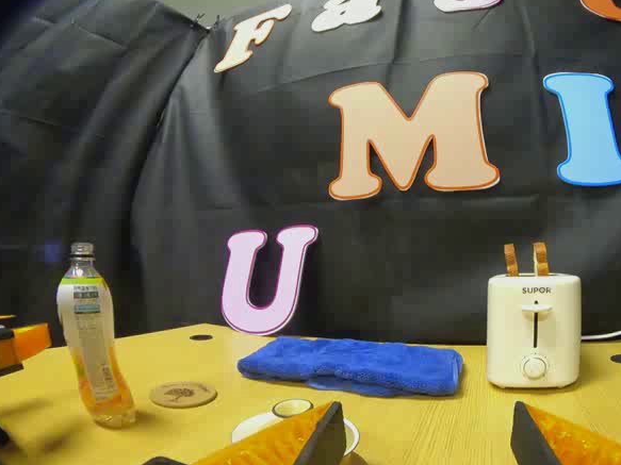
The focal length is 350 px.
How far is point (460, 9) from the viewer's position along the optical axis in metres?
0.69

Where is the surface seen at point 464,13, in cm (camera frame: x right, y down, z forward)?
(33.2, -69.3, 68.2)

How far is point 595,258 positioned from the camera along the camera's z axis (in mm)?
496

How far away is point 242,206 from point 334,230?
34.0 cm

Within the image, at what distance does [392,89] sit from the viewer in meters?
0.76

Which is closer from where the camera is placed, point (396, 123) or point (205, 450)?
point (205, 450)

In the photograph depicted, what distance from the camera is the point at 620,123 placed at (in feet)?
1.54

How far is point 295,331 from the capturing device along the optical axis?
2.879 ft

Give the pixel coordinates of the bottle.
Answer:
(94, 338)

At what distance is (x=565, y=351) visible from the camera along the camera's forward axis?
0.32m

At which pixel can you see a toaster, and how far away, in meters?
[534,330], 0.346 meters

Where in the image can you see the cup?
(350, 441)

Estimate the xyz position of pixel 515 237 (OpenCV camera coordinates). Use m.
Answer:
(0.417, 0.007, 0.608)

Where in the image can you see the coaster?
(182,394)

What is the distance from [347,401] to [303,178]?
65.2 cm

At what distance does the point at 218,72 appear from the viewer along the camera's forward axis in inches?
45.78

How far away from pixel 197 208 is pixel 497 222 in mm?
916

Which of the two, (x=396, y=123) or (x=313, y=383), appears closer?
(x=313, y=383)

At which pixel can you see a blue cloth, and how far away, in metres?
(352,366), 0.461 metres

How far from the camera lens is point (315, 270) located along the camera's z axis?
2.882ft

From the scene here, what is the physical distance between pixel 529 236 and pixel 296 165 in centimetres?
62.4

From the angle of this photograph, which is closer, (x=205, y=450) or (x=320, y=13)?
(x=205, y=450)
